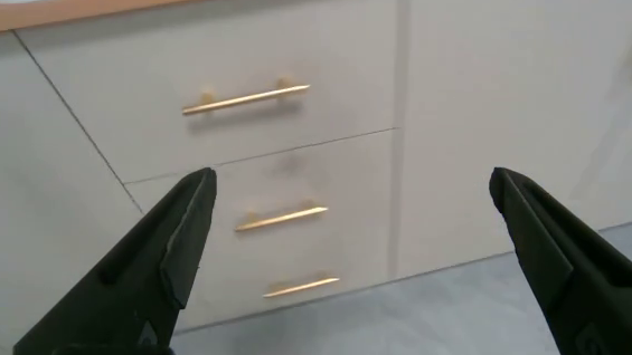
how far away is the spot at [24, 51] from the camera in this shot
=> roughly 37.9 cm
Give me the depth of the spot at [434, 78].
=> roughly 51.1 cm
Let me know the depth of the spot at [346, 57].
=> roughly 45.6 cm
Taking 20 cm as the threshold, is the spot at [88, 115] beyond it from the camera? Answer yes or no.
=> yes
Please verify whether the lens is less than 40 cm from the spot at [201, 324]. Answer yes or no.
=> no
